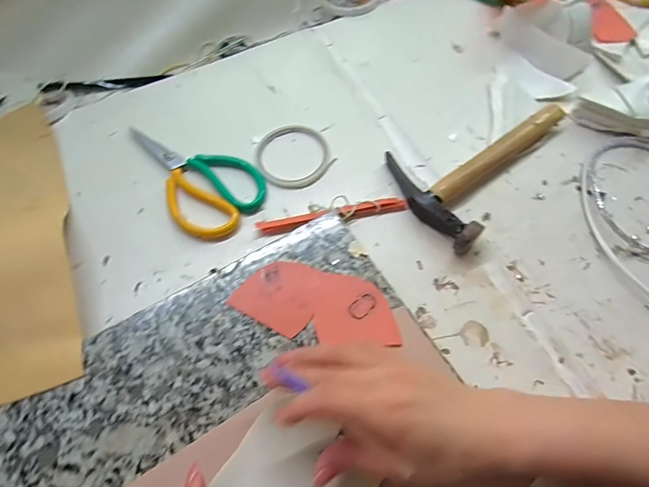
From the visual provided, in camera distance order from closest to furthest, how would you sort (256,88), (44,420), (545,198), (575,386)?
(44,420), (575,386), (545,198), (256,88)

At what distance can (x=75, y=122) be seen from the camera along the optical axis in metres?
0.473

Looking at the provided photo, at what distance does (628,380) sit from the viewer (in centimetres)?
34.1

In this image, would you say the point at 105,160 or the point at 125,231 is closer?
the point at 125,231

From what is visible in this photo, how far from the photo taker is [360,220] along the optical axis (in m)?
0.415

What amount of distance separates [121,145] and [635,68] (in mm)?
680

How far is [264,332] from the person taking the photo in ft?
1.088

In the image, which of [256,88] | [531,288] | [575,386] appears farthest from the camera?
[256,88]

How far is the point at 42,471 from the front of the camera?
28.2 centimetres

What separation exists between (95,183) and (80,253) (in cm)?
9.1

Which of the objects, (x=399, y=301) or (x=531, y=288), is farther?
(x=531, y=288)

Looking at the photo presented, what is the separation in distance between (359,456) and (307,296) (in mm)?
139

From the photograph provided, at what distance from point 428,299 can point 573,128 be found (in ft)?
1.019

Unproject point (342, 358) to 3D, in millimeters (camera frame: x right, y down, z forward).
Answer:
(12, 80, 265)

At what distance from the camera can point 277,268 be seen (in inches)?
14.11

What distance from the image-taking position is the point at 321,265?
1.188 ft

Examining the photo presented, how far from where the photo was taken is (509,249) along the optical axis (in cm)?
40.3

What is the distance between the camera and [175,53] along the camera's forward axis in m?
0.567

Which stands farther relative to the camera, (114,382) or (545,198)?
(545,198)

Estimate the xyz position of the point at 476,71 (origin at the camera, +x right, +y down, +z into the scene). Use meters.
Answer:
(0.210, -0.238, 0.526)

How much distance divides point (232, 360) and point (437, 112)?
1.284 feet

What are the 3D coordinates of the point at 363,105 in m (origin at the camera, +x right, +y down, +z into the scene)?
(0.050, -0.180, 0.496)

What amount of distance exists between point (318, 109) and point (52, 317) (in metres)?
0.367
